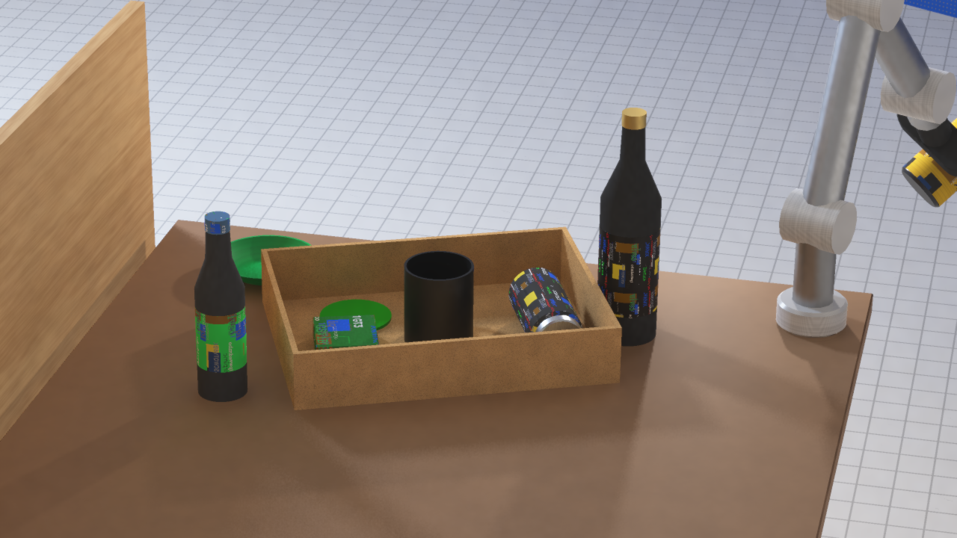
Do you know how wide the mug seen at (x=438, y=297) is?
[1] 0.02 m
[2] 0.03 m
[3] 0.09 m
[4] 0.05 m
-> 3
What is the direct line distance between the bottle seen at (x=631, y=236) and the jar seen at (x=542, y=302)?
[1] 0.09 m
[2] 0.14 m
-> 2
